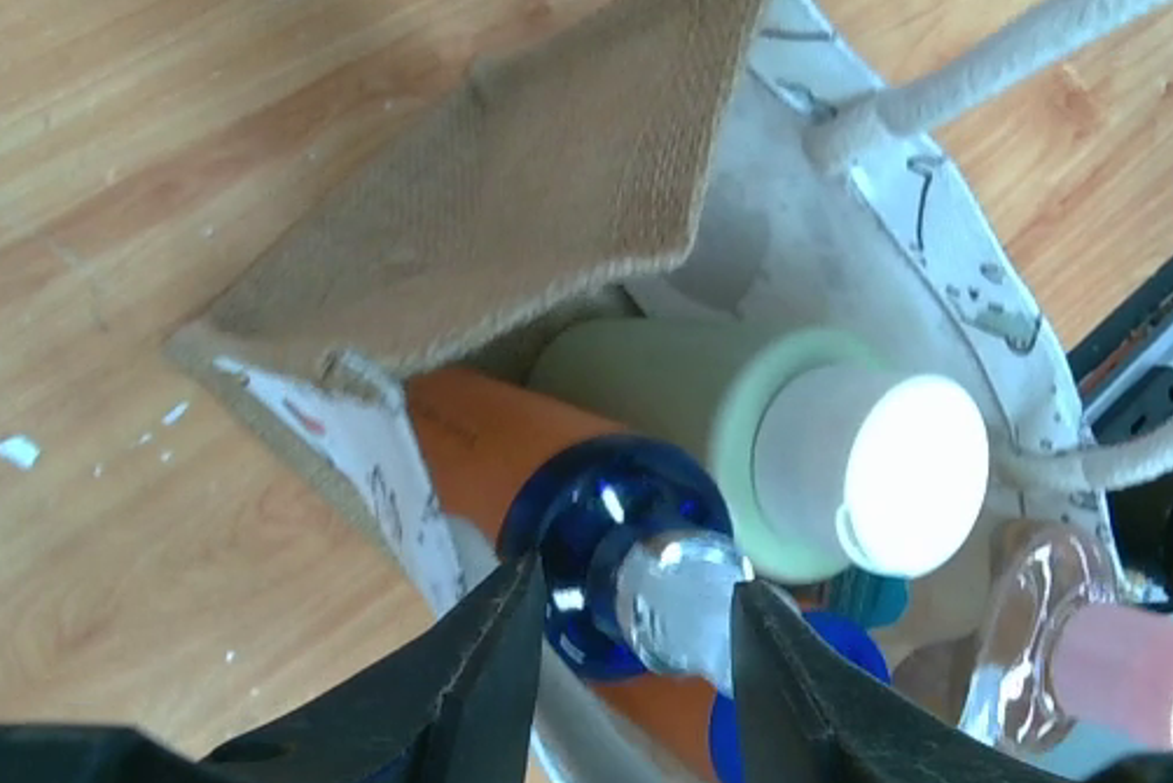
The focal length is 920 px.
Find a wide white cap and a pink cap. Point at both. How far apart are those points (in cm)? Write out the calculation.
Wide white cap: at (870, 456), depth ≈ 20.1 cm
Pink cap: at (1162, 678), depth ≈ 19.9 cm
Offset in the image plane ≈ 8.1 cm
Depth offset = 20.1 - 19.9 = 0.2 cm
Distance = √(offset in the image plane² + depth offset²) = √(8.1² + 0.2²) = 8.1 cm
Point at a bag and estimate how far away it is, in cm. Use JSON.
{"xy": [695, 157], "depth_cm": 17.6}
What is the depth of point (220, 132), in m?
0.263
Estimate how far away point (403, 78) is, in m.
0.287
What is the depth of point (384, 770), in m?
0.064
